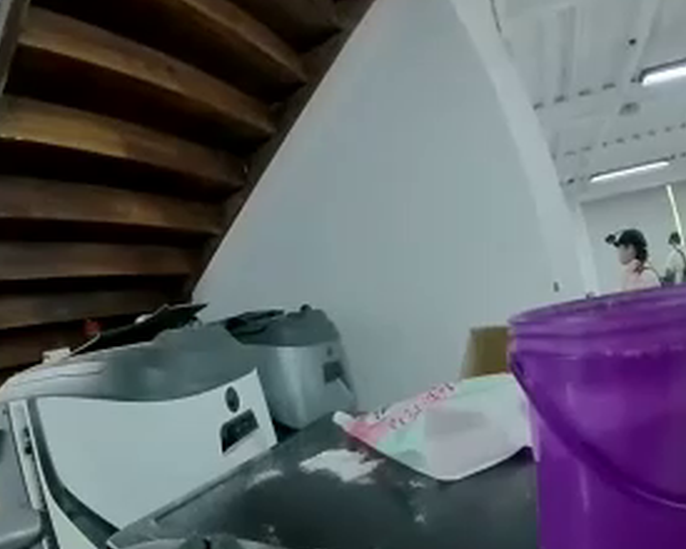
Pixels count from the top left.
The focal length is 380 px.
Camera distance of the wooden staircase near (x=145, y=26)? 104 cm.
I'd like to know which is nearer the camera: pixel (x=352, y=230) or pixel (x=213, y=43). Pixel (x=213, y=43).
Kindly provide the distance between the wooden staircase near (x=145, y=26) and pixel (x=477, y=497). 144 cm.
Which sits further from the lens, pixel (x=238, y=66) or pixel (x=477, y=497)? Pixel (x=238, y=66).
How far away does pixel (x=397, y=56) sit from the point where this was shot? 154 cm.
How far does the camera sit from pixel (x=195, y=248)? 193 cm.
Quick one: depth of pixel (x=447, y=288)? 146 cm.
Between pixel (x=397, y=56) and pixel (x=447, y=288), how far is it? 94 cm.
